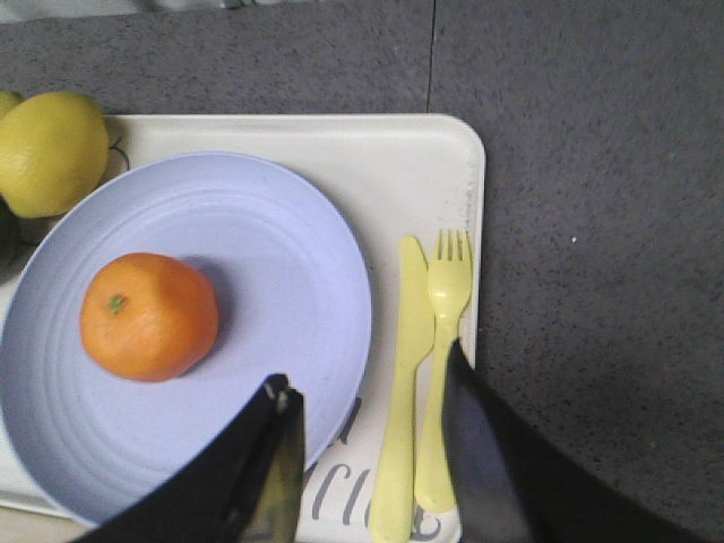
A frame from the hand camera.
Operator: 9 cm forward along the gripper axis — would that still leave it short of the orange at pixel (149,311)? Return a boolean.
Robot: True
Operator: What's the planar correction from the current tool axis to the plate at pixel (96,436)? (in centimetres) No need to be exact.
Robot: To center the plate at pixel (96,436) on the tool axis, the gripper moves 16 cm to the left and 14 cm down.
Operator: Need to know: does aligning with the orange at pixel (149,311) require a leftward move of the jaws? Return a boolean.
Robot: True
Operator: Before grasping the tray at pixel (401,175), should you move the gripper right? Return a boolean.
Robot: True
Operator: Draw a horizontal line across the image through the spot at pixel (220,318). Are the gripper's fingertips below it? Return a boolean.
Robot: True.
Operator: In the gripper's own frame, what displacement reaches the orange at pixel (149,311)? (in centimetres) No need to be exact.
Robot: The fingertips will meet the orange at pixel (149,311) after a gripper-frame move of 11 cm to the left, 5 cm down and 15 cm forward.
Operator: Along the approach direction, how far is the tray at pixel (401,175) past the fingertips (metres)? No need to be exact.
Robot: Around 0.25 m forward.
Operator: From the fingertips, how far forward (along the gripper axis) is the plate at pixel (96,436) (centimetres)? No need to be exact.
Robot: Around 17 cm forward.
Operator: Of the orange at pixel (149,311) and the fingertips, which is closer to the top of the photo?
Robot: The orange at pixel (149,311) is closer to the top edge than the fingertips.
